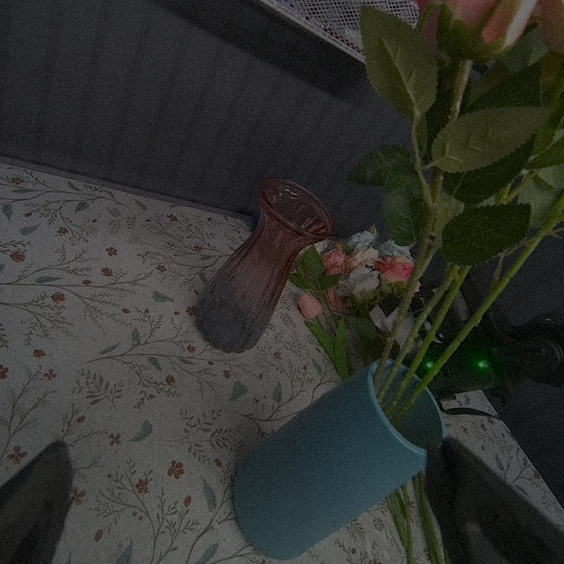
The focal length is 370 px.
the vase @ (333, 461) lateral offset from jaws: Right by 6.5 cm
